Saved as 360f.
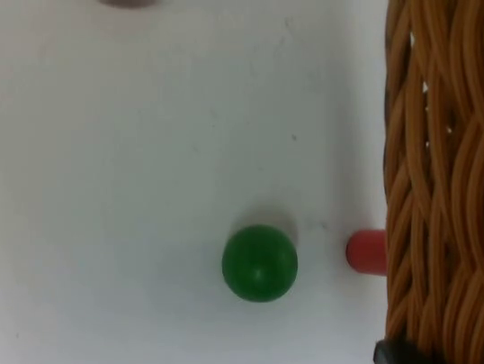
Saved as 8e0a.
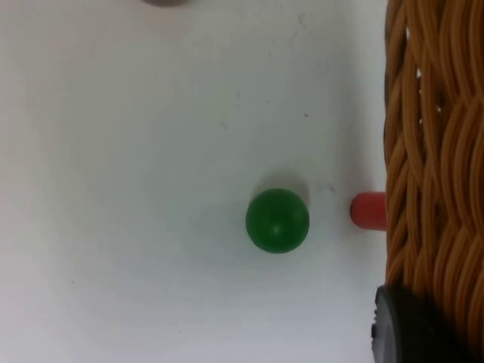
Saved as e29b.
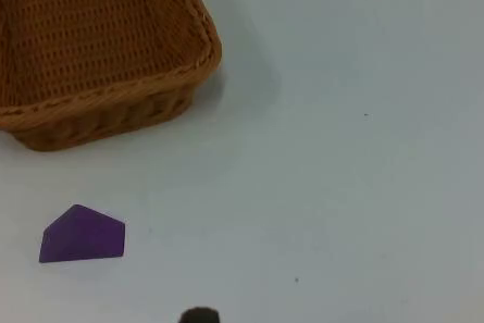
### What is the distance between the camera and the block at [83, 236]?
Approx. 47.5 cm.

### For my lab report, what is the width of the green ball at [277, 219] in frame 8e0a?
Approx. 4.3 cm.

